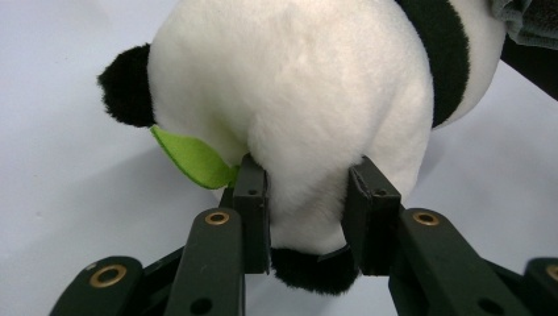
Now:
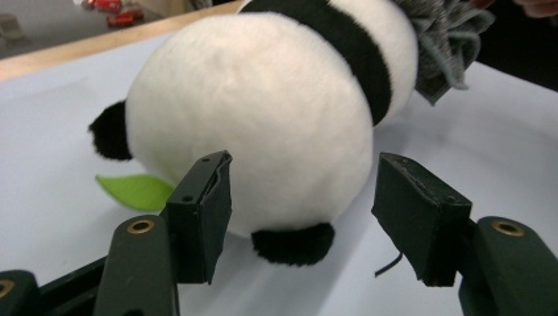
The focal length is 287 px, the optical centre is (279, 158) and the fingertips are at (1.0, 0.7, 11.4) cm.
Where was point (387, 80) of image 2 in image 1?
[462, 85]
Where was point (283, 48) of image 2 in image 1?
[366, 20]
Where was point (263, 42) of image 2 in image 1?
[345, 6]
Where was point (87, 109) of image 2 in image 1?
[93, 35]
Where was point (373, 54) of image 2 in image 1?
[457, 49]
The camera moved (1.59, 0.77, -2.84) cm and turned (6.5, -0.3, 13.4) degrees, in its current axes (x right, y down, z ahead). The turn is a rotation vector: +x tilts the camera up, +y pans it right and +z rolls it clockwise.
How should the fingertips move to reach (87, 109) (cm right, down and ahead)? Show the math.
Same point in image 1: (93, 35)
Lens distortion: small
Corrected for the turn = (93, 35) rotated by (-6.5, 0.3, -13.4) degrees = (82, 116)
Disparity in y = 116 - 109 = 7 px, too small to triangulate
Depth by eye ≈ 23.9 cm
Right of the camera ≈ -16.2 cm
Down from the camera ≈ -4.1 cm
From the fingertips = (right, down, depth) - fingertips = (-16.2, -4.1, 23.9) - (1.0, 0.7, 11.4) = (-17.2, -4.8, 12.5) cm
Would closing now pinch that exact spot? no
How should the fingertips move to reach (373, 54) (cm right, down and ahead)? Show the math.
Same point in image 1: (457, 49)
Lens distortion: small
Corrected for the turn = (457, 49) rotated by (-6.5, 0.3, -13.4) degrees = (426, 48)
Disparity in x = 426 - 373 = 53 px
Pixels from centre = 426 - 279 = 147 px
Depth = (focal length · move right - pixels from centre · move ahead) / disparity = (287 · 1.59 - 147 · (-2.84)) / 53 = (456.33 - (-417.48)) / 53 = 873.81 / 53 = 16.5 cm
Right of the camera = (x - centre x) · depth / focal length = (373 - 279) · 16.5 / 287 = 5.4 cm
Down from the camera = (y - centre y) · depth / focal length = (54 - 158) · 16.5 / 287 = -6.0 cm
From the fingertips = (right, down, depth) - fingertips = (5.4, -6.0, 16.5) - (1.0, 0.7, 11.4) = (4.4, -6.7, 5.1) cm
Would closing now pinch that exact spot? no
